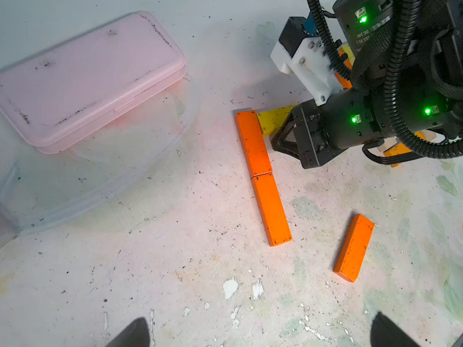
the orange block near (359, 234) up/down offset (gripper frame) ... Down 13 centimetres.
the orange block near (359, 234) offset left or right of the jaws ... Right 14 centimetres.
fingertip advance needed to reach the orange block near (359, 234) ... 21 centimetres.
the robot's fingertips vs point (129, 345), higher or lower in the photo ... Higher.
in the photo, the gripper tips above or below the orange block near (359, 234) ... Below.
